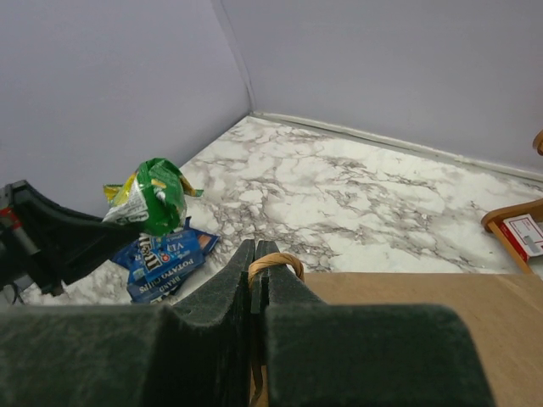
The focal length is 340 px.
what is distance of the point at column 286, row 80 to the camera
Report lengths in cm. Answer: The point at column 286, row 80 is at a depth of 83.9 cm.
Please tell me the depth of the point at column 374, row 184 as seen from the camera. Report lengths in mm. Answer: The point at column 374, row 184 has a depth from the camera of 644 mm.
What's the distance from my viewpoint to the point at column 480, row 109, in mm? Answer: The depth of the point at column 480, row 109 is 569 mm.
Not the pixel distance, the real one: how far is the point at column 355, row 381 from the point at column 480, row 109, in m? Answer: distance from the point at column 355, row 381 to the point at column 480, row 109 is roughly 0.667 m
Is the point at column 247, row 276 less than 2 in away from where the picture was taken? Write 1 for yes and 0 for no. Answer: 0
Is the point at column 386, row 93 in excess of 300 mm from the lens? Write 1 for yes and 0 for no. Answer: 1
